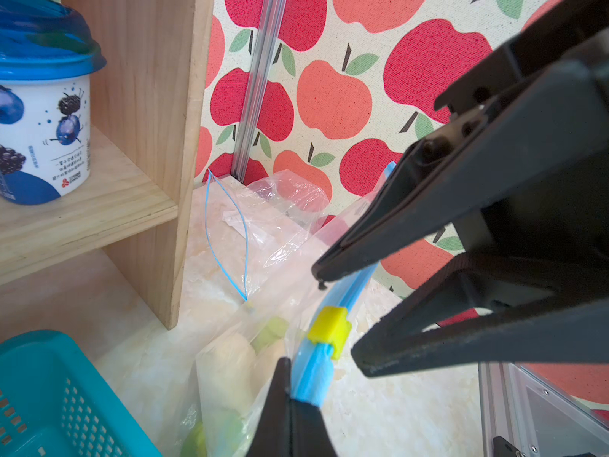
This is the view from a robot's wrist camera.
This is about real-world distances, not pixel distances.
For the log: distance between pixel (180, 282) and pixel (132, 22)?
24.8 cm
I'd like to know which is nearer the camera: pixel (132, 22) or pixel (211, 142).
pixel (132, 22)
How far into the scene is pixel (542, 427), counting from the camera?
48.6 cm
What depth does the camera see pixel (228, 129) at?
65.0 cm
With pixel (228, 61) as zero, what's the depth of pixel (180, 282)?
-23.1 cm
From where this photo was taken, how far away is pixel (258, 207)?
63.3 cm
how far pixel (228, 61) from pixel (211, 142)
17.6 cm
